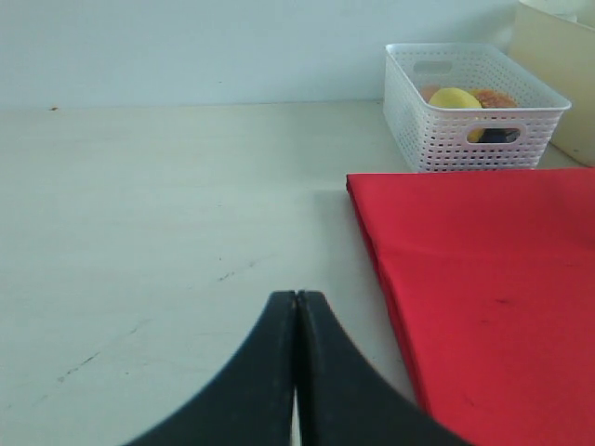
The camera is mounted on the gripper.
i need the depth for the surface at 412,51 Around 62 centimetres.
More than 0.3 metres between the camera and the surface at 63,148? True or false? True
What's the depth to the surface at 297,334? The depth is 10 centimetres.
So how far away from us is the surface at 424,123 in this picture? Roughly 47 centimetres.
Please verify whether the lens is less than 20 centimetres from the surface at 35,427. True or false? False
